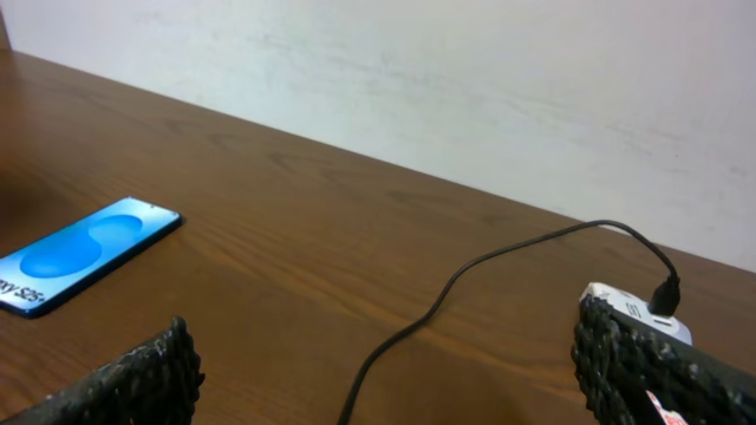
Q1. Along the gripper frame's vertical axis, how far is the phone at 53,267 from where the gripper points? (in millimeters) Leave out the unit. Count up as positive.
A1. -102

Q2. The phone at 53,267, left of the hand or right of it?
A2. left

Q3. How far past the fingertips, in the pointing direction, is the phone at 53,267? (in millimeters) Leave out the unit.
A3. 192

